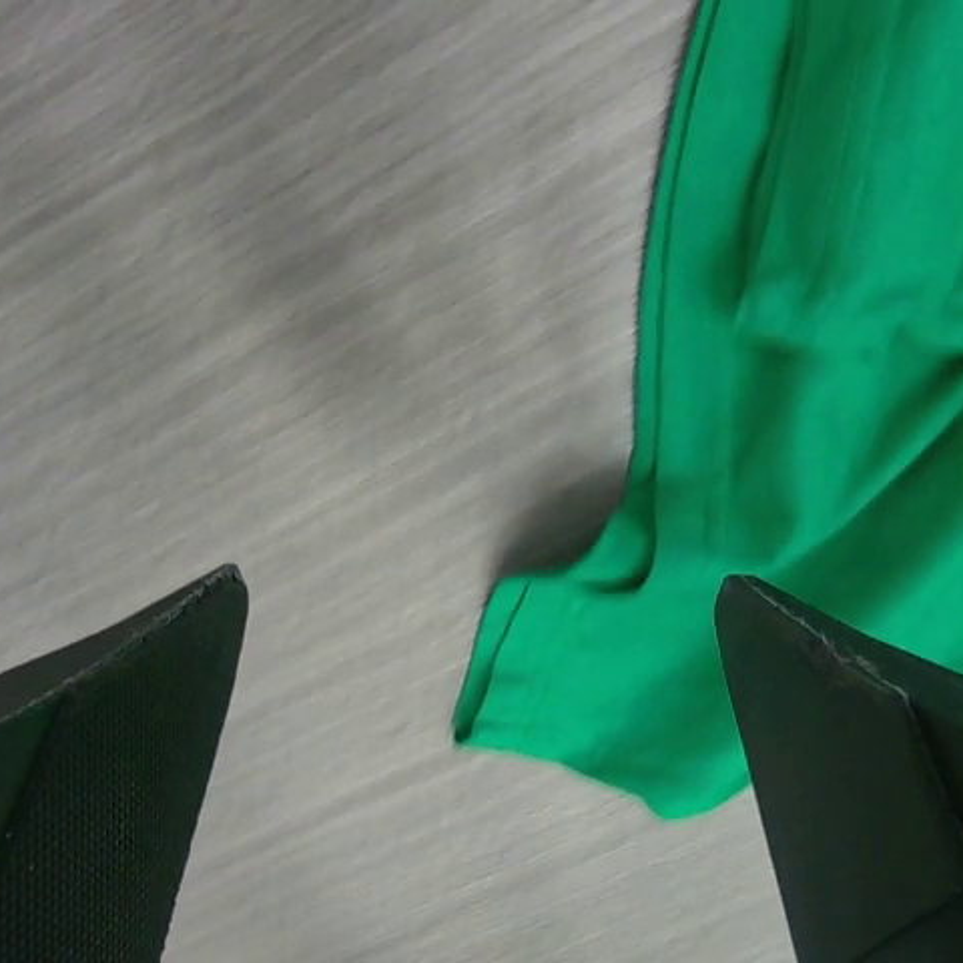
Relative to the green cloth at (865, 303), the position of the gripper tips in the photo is lower.
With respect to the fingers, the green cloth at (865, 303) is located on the right.
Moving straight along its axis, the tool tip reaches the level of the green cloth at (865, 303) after 6.7 cm.
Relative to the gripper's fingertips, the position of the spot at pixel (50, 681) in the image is lower.
